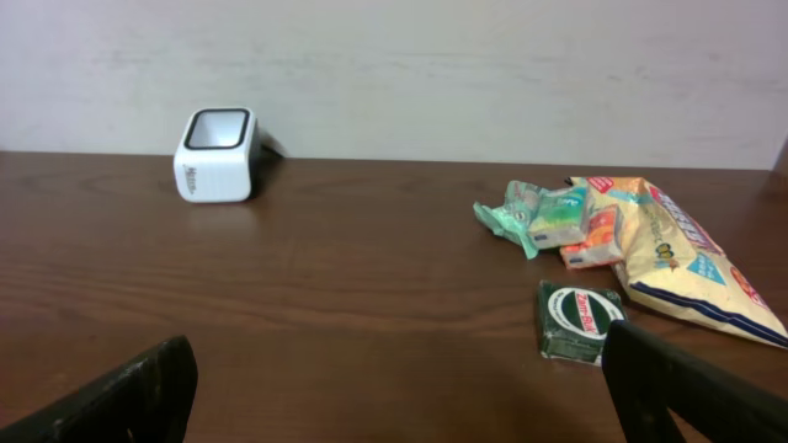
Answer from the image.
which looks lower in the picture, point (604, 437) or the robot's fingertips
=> point (604, 437)
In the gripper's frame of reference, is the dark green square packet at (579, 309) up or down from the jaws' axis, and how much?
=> down 0.124m
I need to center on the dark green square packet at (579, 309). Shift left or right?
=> right
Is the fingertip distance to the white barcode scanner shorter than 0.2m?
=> nope
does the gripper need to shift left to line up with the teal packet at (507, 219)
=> nope
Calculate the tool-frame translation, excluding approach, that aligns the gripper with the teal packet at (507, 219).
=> right 0.122m, down 0.105m
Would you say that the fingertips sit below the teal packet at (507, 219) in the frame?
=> yep
